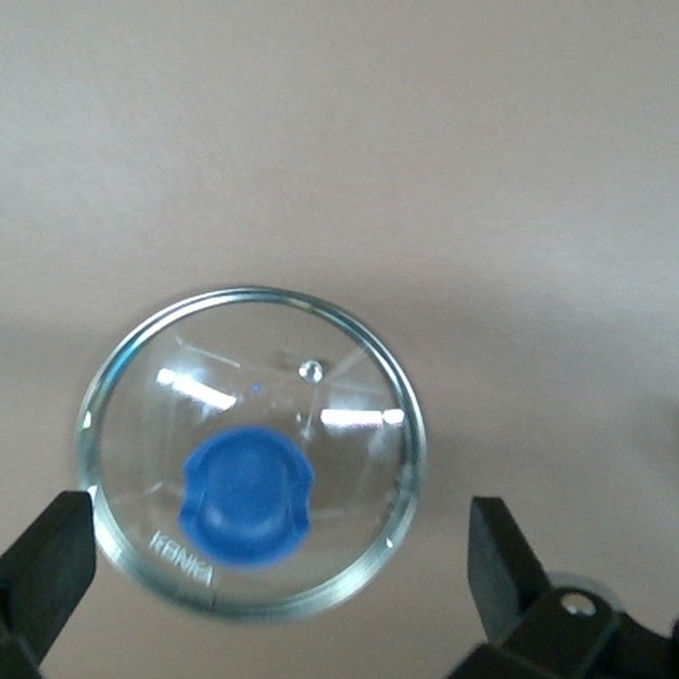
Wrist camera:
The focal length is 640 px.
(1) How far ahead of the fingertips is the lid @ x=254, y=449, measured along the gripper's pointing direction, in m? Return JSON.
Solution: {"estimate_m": 0.106}
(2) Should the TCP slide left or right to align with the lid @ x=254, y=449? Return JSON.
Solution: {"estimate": "left"}
